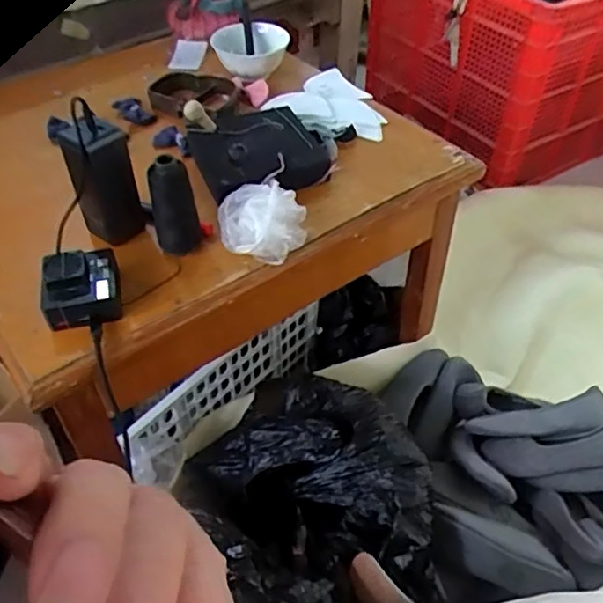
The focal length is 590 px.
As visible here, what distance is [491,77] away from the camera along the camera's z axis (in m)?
1.628

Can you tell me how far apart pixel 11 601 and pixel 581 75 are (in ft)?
5.463

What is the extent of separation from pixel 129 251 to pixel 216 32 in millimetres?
618

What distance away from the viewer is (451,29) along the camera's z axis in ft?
4.859

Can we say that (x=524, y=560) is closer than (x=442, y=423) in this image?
Yes

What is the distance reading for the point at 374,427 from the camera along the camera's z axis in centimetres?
86.0

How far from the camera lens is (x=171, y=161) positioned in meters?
0.612

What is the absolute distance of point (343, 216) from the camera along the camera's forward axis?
71.8cm

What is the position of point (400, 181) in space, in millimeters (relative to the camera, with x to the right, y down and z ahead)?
(124, -149, 742)

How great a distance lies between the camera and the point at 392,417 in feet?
2.865

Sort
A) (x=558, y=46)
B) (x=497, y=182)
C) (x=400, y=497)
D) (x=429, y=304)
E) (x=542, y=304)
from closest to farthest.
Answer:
(x=400, y=497) < (x=429, y=304) < (x=542, y=304) < (x=558, y=46) < (x=497, y=182)

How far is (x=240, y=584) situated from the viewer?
27.70 inches

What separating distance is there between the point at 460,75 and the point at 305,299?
43.92 inches

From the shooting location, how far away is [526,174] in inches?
68.39

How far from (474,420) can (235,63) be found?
0.699 meters

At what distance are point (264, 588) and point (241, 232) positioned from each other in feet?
1.385

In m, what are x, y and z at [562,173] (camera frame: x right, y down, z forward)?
(0.786, -0.385, 1.795)

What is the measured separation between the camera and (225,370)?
1.021m

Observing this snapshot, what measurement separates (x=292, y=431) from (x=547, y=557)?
0.398 meters

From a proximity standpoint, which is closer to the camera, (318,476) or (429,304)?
(318,476)

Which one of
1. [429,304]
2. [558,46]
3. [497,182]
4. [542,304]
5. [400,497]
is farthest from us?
[497,182]

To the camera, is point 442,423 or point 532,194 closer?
point 442,423

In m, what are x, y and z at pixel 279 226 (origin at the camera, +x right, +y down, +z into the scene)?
(-0.024, -0.082, 0.651)
